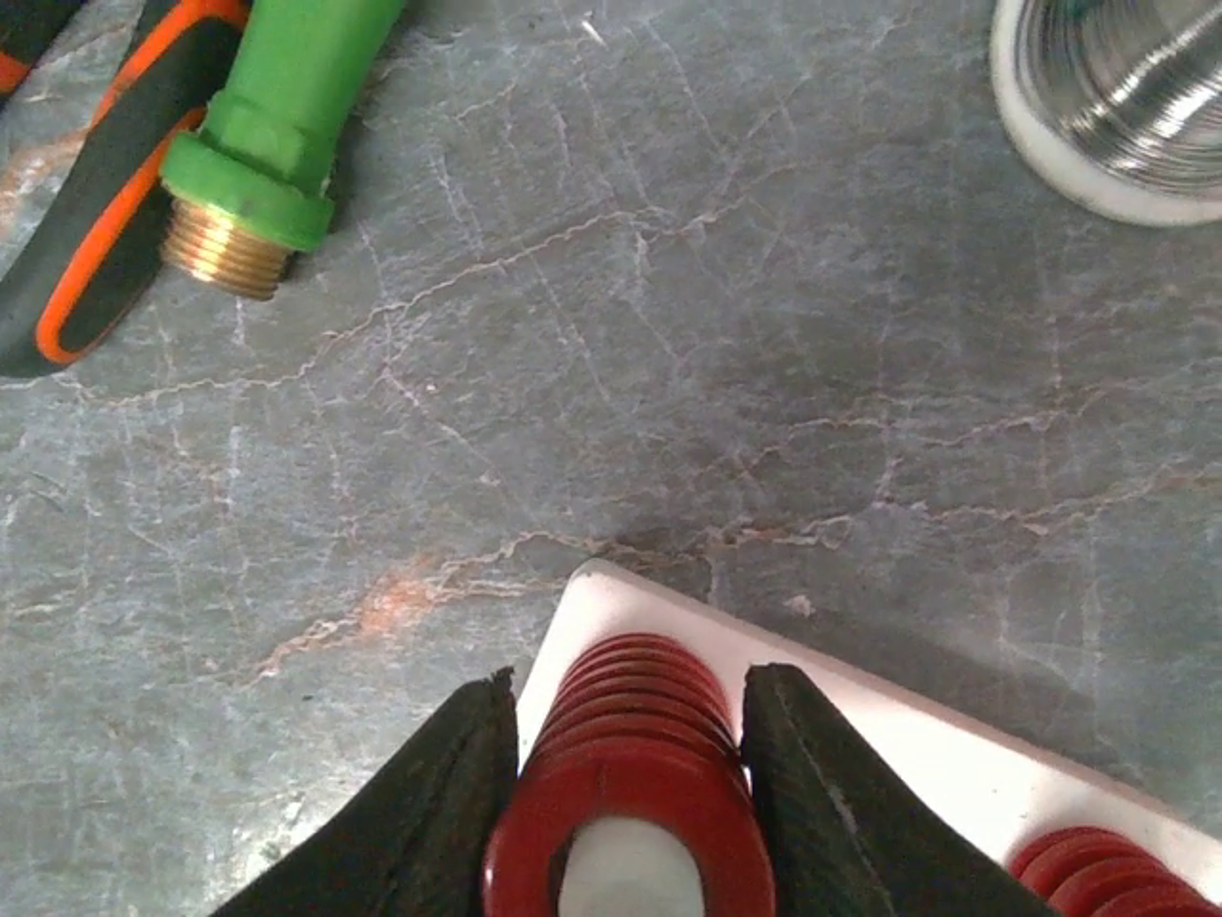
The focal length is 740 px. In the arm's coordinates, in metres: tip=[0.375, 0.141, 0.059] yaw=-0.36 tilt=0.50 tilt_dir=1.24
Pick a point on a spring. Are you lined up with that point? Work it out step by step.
Spring: pixel (1121, 75)
Spot straight below the gripper: (612, 711)
Offset right in the picture ≈ 0.084 m
Offset up in the picture ≈ 0.096 m
Picture right, in the arm's axes = (cos(yaw), sin(yaw)) = (cos(-0.36), sin(-0.36)) = (0.936, -0.352)
Picture up, in the arm's axes = (-sin(yaw), cos(yaw)) = (0.352, 0.936)
Move = offset right × picture right + offset up × picture up = 0.084 × (0.936, -0.352) + 0.096 × (0.352, 0.936) = (0.112, 0.060) m
Goal = tip + move = (0.375, 0.141) + (0.112, 0.060) = (0.487, 0.201) m
Length of the move = √(0.112² + 0.060²) = 0.127 m
Lined up (within 0.02 m)? 0.127 ≥ 0.02, so no
